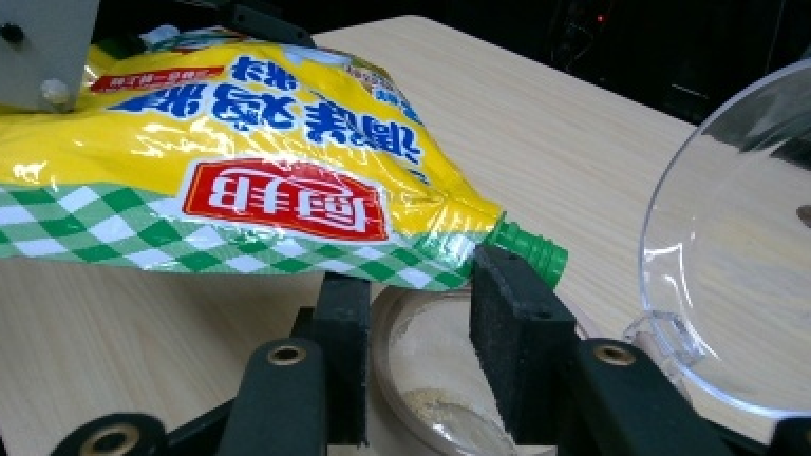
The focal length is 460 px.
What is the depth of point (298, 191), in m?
0.11
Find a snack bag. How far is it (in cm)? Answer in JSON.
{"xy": [241, 157], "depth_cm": 11.3}
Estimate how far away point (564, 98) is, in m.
0.50
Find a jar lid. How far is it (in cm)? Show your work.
Location: (746, 150)
Endpoints: (733, 98), (733, 406)
Size in the image = 406 - 98 = 308 px
Physical size ≈ 7.8 cm
Depth = focal length * physical size / size in the image = 460 * 7.8 / 308 = 11.6 cm
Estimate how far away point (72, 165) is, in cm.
9.7
